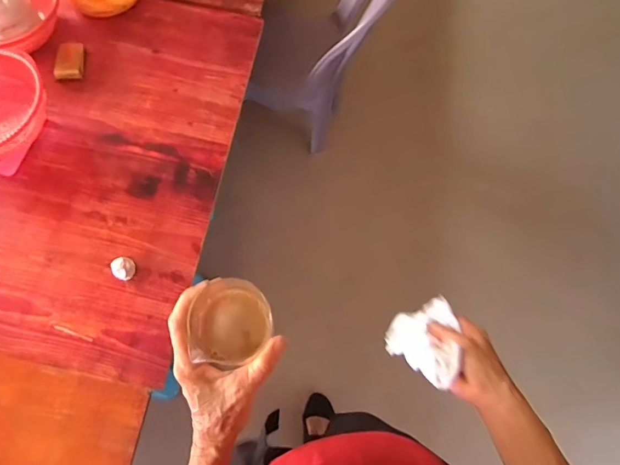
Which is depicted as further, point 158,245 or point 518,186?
point 518,186

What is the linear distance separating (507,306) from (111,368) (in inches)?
55.59

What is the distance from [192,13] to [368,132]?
84.0 centimetres

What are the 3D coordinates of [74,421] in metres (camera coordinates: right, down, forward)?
(-0.410, 0.329, 0.716)

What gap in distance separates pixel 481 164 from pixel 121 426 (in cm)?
140.2

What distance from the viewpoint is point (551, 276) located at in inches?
61.27

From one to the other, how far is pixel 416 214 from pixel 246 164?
2.277 feet

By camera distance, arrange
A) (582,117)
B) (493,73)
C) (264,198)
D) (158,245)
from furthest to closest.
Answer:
(264,198), (493,73), (582,117), (158,245)

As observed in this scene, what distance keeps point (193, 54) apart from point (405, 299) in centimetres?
121.2

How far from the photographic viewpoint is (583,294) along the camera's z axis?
4.942 ft

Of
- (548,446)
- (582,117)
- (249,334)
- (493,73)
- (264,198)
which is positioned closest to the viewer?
(249,334)

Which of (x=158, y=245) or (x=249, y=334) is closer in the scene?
(x=249, y=334)

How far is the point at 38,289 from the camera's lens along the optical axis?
30.92 inches

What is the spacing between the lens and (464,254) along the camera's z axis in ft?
5.583

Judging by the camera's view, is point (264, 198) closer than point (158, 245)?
No

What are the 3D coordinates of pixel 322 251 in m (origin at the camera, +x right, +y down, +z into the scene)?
(0.046, 0.078, 1.808)

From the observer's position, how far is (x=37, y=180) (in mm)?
853

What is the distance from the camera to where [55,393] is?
726 millimetres

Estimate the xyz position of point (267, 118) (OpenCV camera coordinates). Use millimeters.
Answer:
(-164, -437, 1643)

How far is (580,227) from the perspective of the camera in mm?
1468

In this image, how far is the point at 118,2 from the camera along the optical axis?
0.990m

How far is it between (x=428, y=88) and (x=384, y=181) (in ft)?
1.215

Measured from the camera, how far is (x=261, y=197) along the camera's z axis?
1.734m
